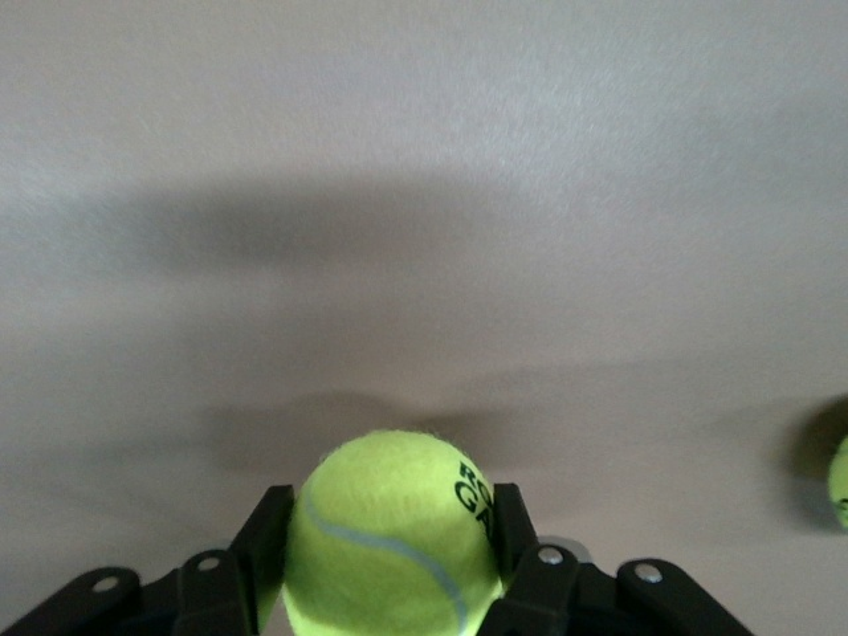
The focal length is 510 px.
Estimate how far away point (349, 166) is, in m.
0.17
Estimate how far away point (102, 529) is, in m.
0.21
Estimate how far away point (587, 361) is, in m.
0.20
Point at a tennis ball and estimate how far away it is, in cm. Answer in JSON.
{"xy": [390, 555], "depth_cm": 12.0}
